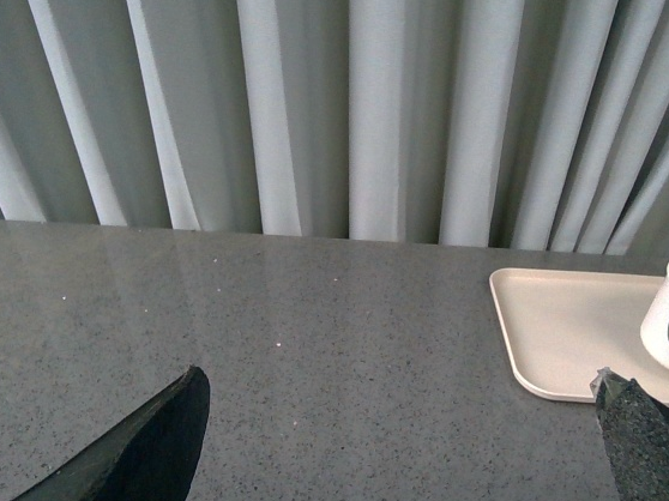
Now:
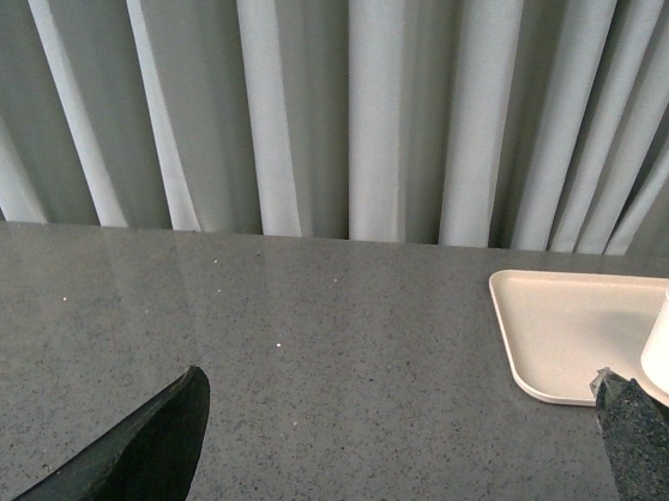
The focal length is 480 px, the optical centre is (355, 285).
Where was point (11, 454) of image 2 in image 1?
[10, 454]
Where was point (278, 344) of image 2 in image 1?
[278, 344]
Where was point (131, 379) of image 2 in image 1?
[130, 378]
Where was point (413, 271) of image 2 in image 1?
[413, 270]
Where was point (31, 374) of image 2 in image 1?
[30, 373]
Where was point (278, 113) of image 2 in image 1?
[278, 112]
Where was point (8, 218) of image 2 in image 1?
[8, 217]
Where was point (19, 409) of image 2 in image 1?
[18, 408]
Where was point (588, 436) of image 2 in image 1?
[588, 436]
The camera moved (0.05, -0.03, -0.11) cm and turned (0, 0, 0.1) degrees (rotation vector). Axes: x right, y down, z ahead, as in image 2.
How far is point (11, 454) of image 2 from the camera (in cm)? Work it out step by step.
Match in image 1: (10, 454)
Lens distortion: small
With the camera's turn undone = (10, 454) rotated by (0, 0, -0.1) degrees = (10, 455)
Shift in x = 10 - 11 = -1 px, too small to triangulate
Estimated depth ≈ 36.8 cm
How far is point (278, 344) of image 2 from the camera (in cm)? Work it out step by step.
Match in image 1: (278, 344)
Lens distortion: small
With the camera's turn undone = (278, 344) rotated by (0, 0, -0.1) degrees = (278, 344)
Shift in x = 278 - 278 = 0 px, too small to triangulate
Estimated depth ≈ 49.2 cm
